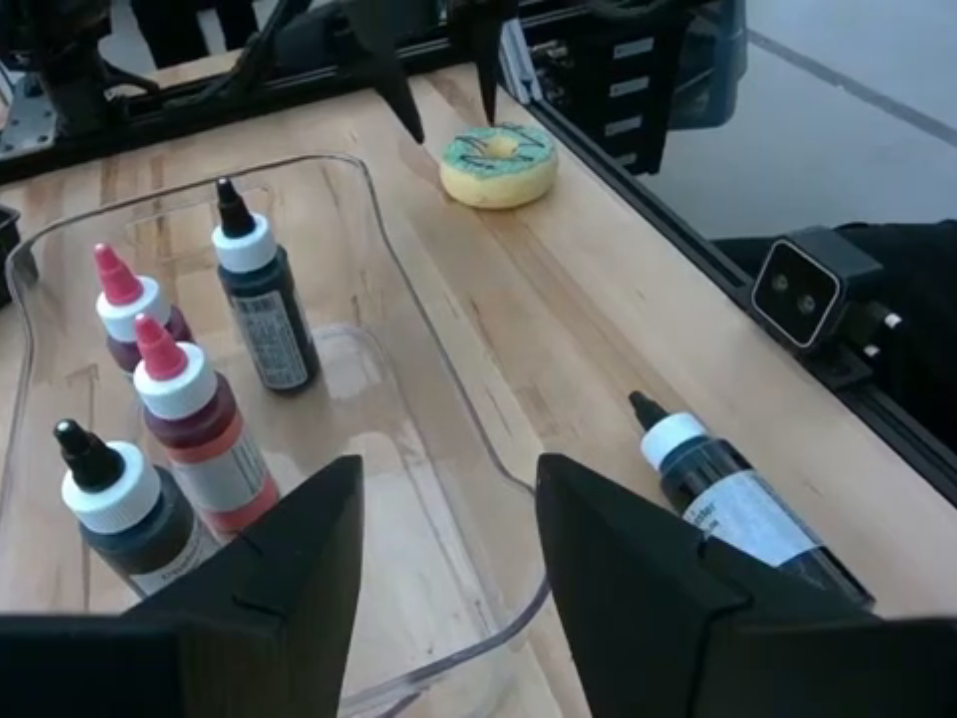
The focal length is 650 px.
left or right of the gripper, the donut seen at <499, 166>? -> right
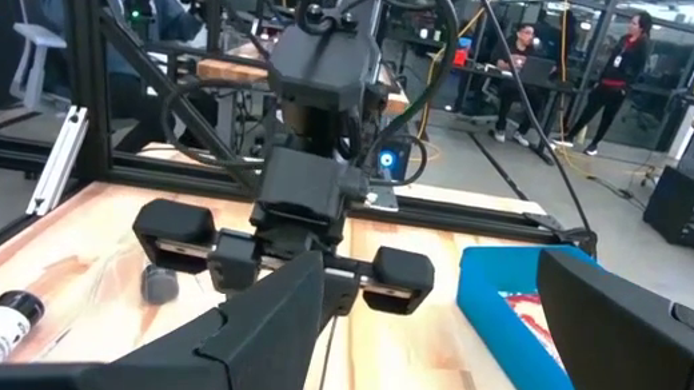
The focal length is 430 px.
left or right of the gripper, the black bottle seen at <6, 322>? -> left
